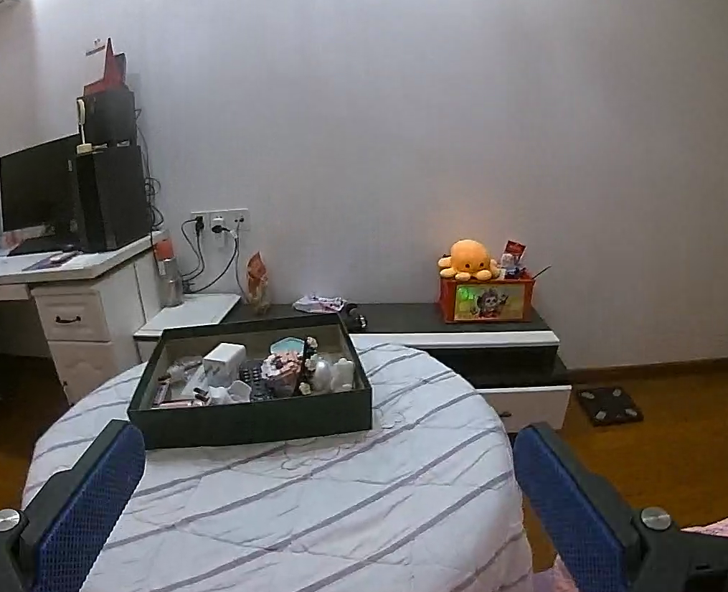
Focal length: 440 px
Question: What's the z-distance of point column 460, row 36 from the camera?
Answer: 141.9 cm

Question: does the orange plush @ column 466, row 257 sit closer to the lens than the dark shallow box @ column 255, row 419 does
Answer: no

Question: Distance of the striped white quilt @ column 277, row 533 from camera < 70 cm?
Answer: yes

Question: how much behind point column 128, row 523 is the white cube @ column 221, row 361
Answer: 20.7 cm

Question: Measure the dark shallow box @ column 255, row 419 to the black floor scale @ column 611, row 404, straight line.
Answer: 170.4 cm

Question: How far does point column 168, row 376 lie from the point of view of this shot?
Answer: 58.3 cm

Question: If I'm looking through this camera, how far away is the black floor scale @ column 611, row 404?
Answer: 164.5 cm

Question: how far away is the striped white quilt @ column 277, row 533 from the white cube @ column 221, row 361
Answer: 25.7 cm

